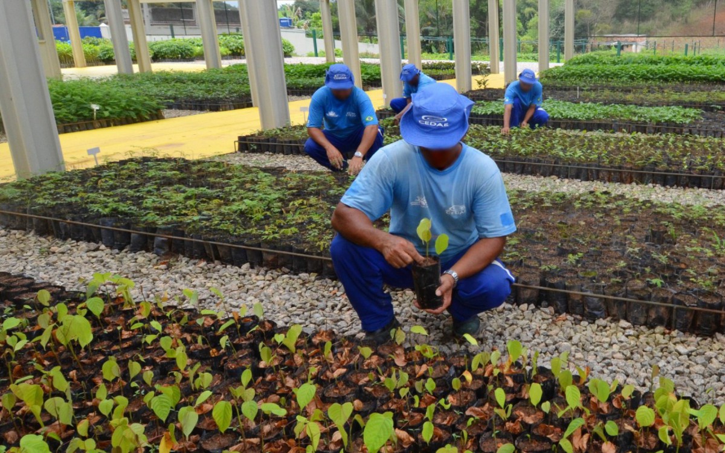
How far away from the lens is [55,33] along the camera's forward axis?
150 feet

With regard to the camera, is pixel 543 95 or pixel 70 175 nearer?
pixel 70 175

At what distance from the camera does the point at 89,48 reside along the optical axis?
29.9 meters

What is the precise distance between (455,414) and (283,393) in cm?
71

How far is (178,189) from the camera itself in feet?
19.0

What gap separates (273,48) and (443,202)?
720 centimetres

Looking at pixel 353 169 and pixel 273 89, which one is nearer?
pixel 353 169

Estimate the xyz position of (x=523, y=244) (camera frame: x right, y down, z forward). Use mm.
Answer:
(1088, 120, 4145)

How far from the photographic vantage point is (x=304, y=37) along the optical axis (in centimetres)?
4425

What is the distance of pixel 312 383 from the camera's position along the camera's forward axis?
8.33ft

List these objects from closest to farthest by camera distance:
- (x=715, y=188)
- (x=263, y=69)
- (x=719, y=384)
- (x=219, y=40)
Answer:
1. (x=719, y=384)
2. (x=715, y=188)
3. (x=263, y=69)
4. (x=219, y=40)

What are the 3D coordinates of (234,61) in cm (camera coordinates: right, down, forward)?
(-663, -854, 3183)

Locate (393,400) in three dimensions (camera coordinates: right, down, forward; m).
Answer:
(0.12, 0.68, 2.40)

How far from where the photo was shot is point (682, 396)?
2.37 metres

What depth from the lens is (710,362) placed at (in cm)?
289

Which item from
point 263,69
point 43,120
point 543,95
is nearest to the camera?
point 43,120

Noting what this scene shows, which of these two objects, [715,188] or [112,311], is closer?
[112,311]

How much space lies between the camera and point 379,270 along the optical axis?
114 inches

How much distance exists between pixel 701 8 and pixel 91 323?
26.1m

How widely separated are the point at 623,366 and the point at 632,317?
1.58ft

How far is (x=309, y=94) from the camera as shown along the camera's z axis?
15.8m

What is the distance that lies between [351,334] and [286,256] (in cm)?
109

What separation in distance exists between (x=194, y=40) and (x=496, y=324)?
3748cm
